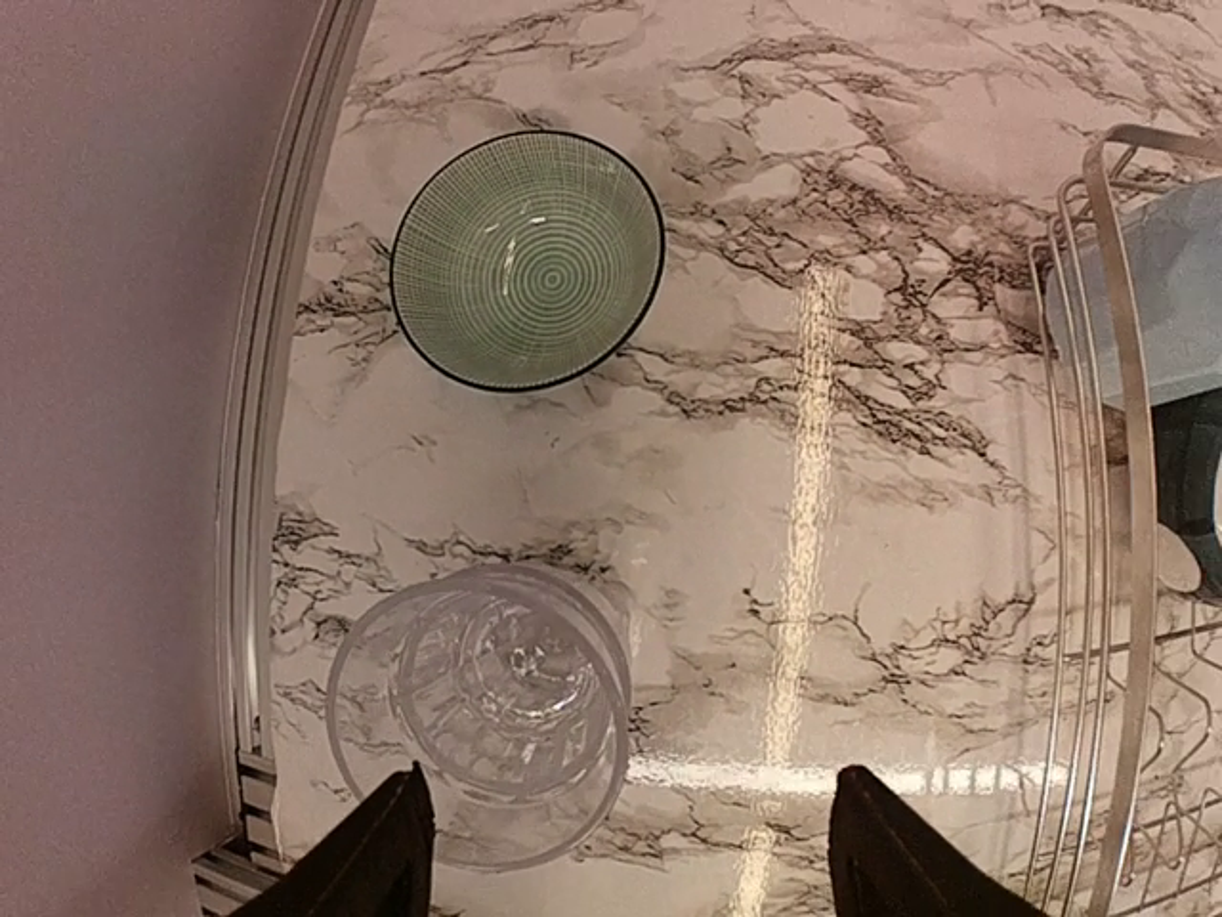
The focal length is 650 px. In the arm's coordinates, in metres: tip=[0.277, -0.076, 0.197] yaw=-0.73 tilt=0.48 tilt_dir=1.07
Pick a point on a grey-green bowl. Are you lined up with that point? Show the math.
Grey-green bowl: pixel (527, 256)
Where the gripper would land: (680, 603)
Error right in the picture ≈ -0.065 m
Error up in the picture ≈ 0.158 m
Picture right, in the arm's axes = (cos(yaw), sin(yaw)) = (cos(-0.73), sin(-0.73)) = (0.745, -0.667)
Picture up, in the arm's axes = (-sin(yaw), cos(yaw)) = (0.667, 0.745)
Move = error right × picture right + error up × picture up = -0.065 × (0.745, -0.667) + 0.158 × (0.667, 0.745) = (0.057, 0.161) m
Target = tip + move = (0.277, -0.076) + (0.057, 0.161) = (0.334, 0.085) m
Distance to move = √(0.057² + 0.161²) = 0.171 m
Lined up (within 0.02 m)? 0.171 ≥ 0.02, so no
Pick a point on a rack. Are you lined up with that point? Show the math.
Rack: pixel (1131, 803)
Where the gripper would land: (680, 603)
Error right in the picture ≈ 0.168 m
Error up in the picture ≈ -0.065 m
Picture right, in the arm's axes = (cos(yaw), sin(yaw)) = (cos(-0.73), sin(-0.73)) = (0.745, -0.667)
Picture up, in the arm's axes = (-sin(yaw), cos(yaw)) = (0.667, 0.745)
Move = error right × picture right + error up × picture up = 0.168 × (0.745, -0.667) + (-0.065) × (0.667, 0.745) = (0.082, -0.160) m
Target = tip + move = (0.277, -0.076) + (0.082, -0.160) = (0.359, -0.236) m
Distance to move = √(0.082² + (-0.160)²) = 0.180 m
Lined up (within 0.02 m)? 0.180 ≥ 0.02, so no
